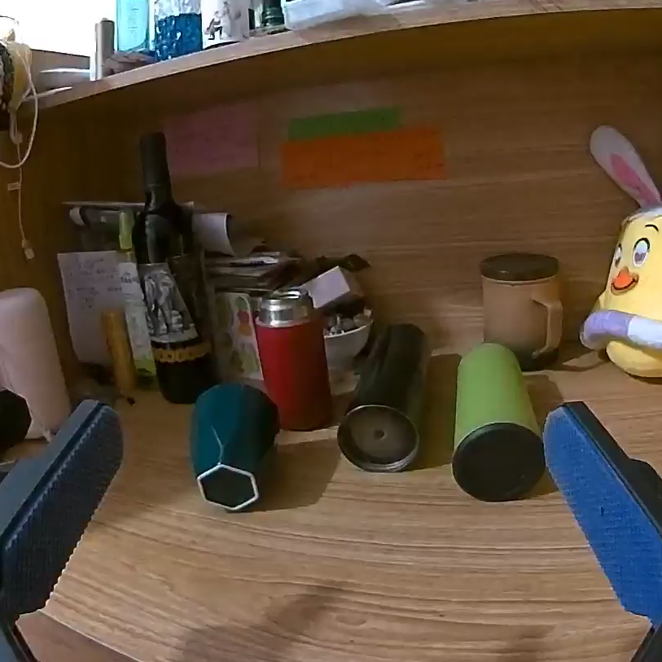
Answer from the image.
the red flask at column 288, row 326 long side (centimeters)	13.3
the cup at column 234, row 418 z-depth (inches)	14.2
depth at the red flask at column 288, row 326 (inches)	17.1
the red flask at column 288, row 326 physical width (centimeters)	5.9
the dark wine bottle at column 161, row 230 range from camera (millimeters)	502
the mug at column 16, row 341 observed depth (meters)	0.420
